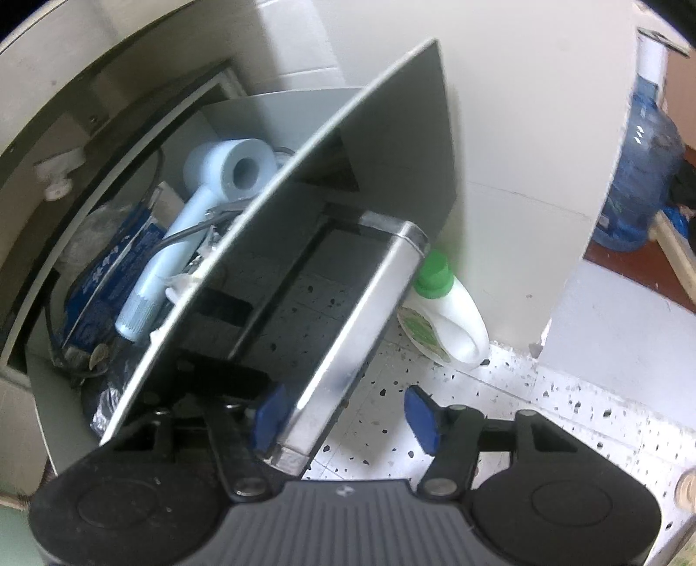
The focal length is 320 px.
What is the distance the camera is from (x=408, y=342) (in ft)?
2.207

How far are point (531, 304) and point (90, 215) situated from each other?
58.3cm

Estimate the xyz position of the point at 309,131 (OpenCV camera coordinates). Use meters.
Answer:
(-0.041, -0.197, 0.305)

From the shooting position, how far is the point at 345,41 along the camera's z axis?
8.79 inches

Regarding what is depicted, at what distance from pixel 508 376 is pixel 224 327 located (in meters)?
0.604

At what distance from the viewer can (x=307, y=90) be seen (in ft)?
0.829

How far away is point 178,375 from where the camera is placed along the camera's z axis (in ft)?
0.294

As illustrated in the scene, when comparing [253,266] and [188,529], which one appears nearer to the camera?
[188,529]

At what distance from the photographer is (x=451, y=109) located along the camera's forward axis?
24.4 centimetres

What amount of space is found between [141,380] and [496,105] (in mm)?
305

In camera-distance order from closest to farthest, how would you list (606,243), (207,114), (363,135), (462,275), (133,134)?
(363,135)
(133,134)
(207,114)
(462,275)
(606,243)

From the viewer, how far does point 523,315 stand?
1.540ft

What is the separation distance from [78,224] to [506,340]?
687mm

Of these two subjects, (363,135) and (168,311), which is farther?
(168,311)

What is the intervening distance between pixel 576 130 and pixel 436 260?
261 mm

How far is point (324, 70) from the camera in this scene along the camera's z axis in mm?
269

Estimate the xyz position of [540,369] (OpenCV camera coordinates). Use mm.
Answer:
(382, 107, 558)

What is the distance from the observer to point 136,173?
0.271 metres

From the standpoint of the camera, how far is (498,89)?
19.9 cm

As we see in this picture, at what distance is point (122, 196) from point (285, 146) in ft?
0.649

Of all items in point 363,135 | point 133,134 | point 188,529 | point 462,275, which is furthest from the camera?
point 462,275

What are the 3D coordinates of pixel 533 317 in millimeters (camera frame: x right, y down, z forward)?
(296, 2, 458)
